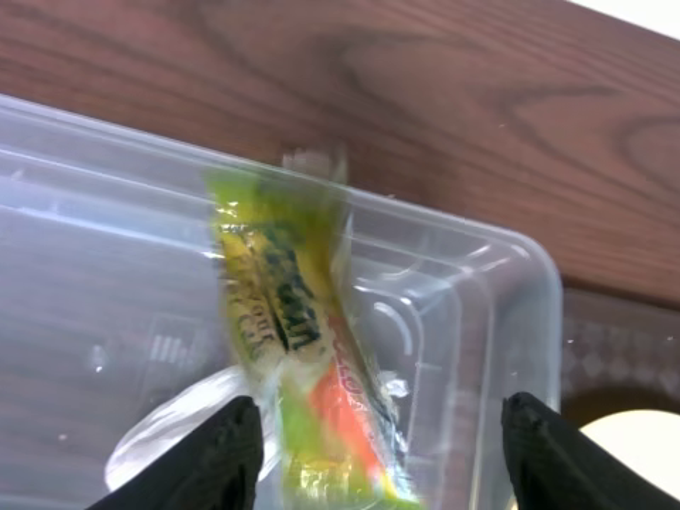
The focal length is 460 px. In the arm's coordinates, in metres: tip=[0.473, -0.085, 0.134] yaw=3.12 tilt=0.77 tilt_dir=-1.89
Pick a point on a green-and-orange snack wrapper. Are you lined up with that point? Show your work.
Green-and-orange snack wrapper: pixel (278, 218)
Where the gripper would land if lowered straight down: (319, 405)
Gap right in the image: about -0.018 m
Gap up in the image: about 0.061 m
Image right, in the arm's axes = (cos(yaw), sin(yaw)) = (cos(3.12), sin(3.12)) = (-1.000, 0.022)
Image up, in the arm's axes = (-sin(yaw), cos(yaw)) = (-0.022, -1.000)
Move = gap right * image right + gap up * image up = -0.018 * (-1.000, 0.022) + 0.061 * (-0.022, -1.000) = (0.017, -0.061) m
Target = tip + move = (0.473, -0.085) + (0.017, -0.061) = (0.490, -0.146) m
Length of the move = sqrt(0.017^2 + (-0.061)^2) = 0.063 m
Lined up (within 0.02 m)? 0.063 >= 0.02, so no
